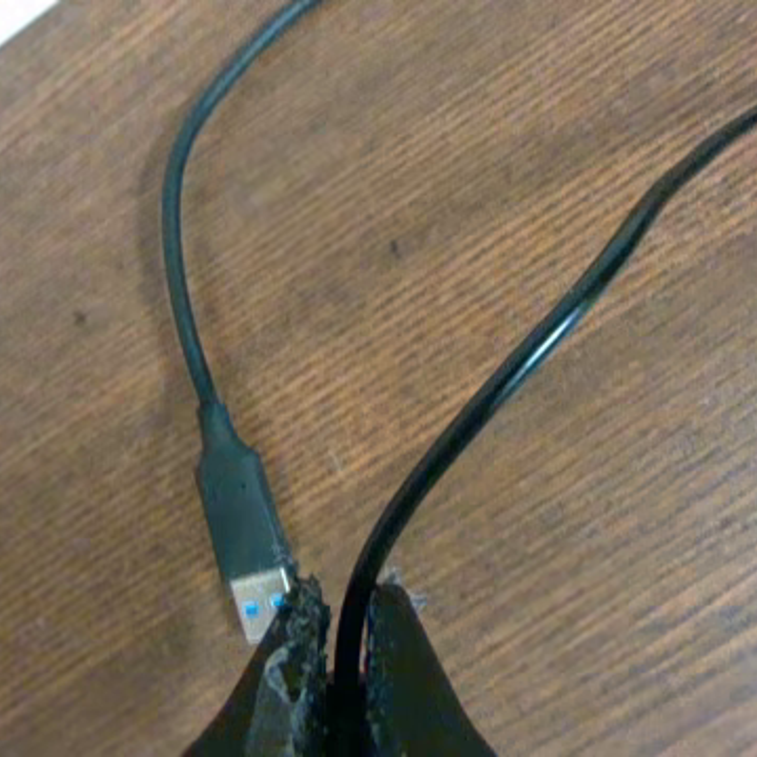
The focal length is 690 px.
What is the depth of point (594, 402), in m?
0.139
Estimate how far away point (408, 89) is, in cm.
15.5
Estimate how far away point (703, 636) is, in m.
0.130
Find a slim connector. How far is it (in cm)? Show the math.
Pixel: (249, 543)
Edges: (211, 530), (273, 510)
Span in the image = √((273 − 211)² + (530 − 510)²) = 65 px
True span ≈ 1.4 cm
Depth = focal length × true span / span in the image = 690 × 1.4 / 65 = 14.9 cm
